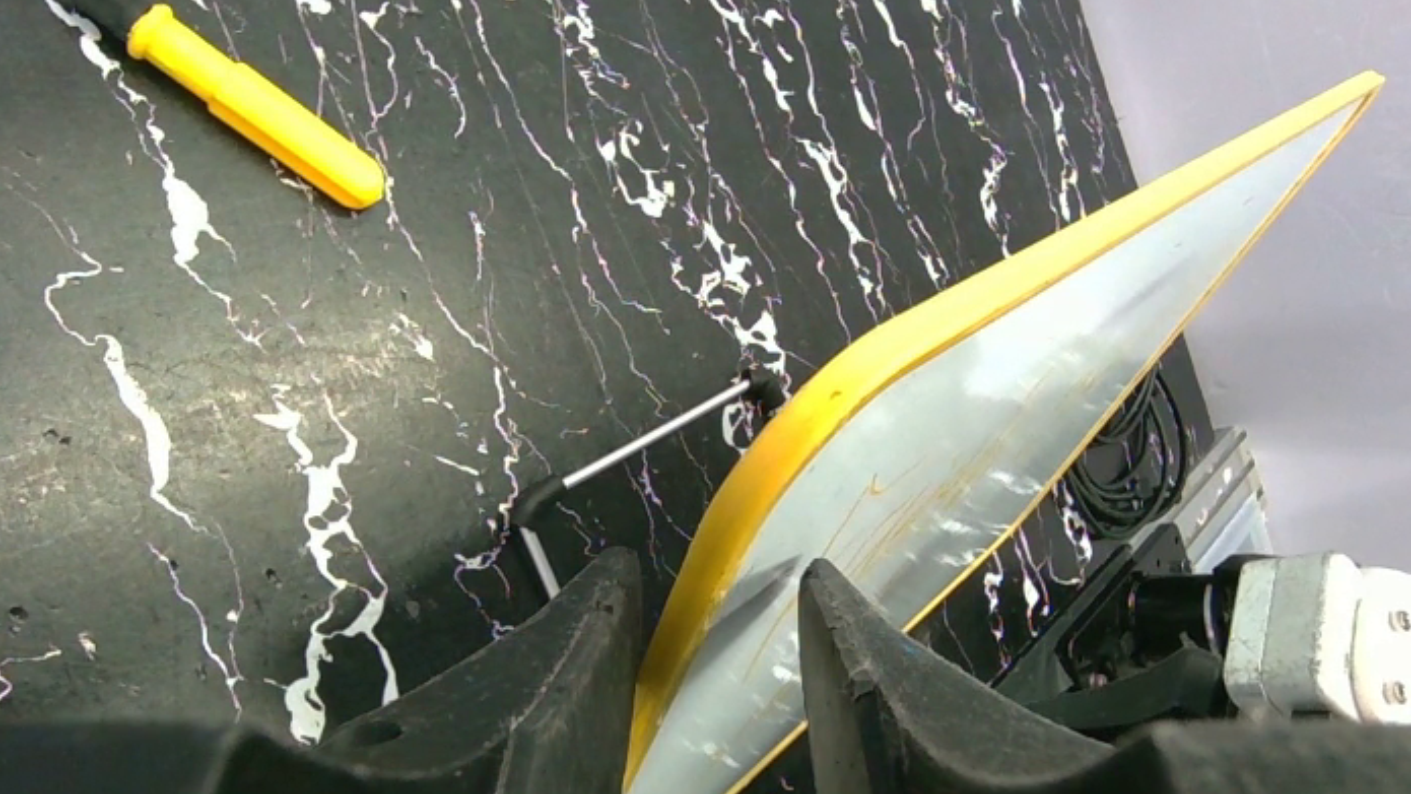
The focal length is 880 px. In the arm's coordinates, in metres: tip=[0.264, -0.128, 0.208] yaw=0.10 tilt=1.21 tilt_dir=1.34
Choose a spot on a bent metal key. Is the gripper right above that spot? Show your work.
Bent metal key: pixel (656, 435)
Going straight down, the gripper lands at: (343, 602)
Gap right in the picture ≈ 0.125 m
Gap up in the picture ≈ 0.078 m
Picture right, in the arm's axes = (cos(yaw), sin(yaw)) = (cos(0.10), sin(0.10)) = (0.995, 0.100)
Picture up, in the arm's axes = (-sin(yaw), cos(yaw)) = (-0.100, 0.995)
Move = gap right × picture right + gap up × picture up = 0.125 × (0.995, 0.100) + 0.078 × (-0.100, 0.995) = (0.117, 0.090) m
Target = tip + move = (0.264, -0.128) + (0.117, 0.090) = (0.381, -0.038) m
Length of the move = √(0.117² + 0.090²) = 0.148 m
Lined up (within 0.02 m)? 0.148 ≥ 0.02, so no
